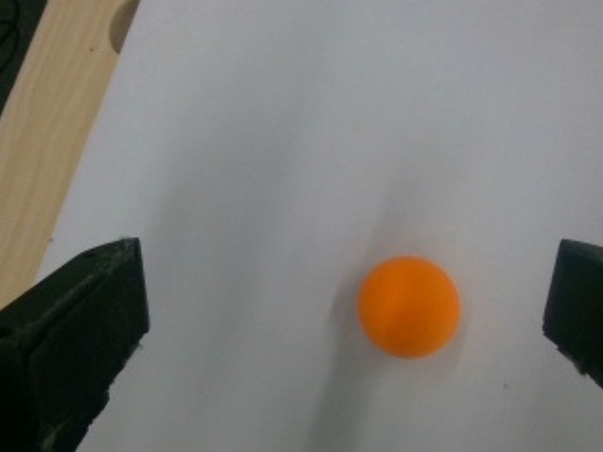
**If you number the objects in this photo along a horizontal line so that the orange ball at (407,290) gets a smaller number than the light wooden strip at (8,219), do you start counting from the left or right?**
right

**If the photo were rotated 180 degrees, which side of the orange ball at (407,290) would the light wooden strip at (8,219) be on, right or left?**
right

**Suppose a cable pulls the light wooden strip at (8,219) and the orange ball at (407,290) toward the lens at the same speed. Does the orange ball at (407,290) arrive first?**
yes

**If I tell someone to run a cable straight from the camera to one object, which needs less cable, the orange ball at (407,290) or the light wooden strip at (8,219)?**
the orange ball

